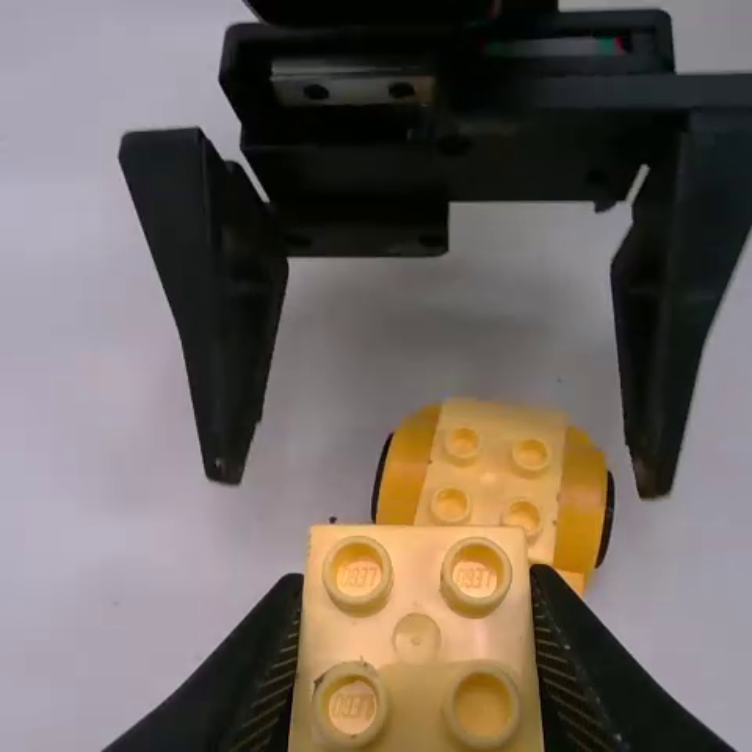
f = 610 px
Prompt: Please estimate the fingertips' distance from the yellow block located at (417, 661). Report lengths in cm.
Response: 1.5

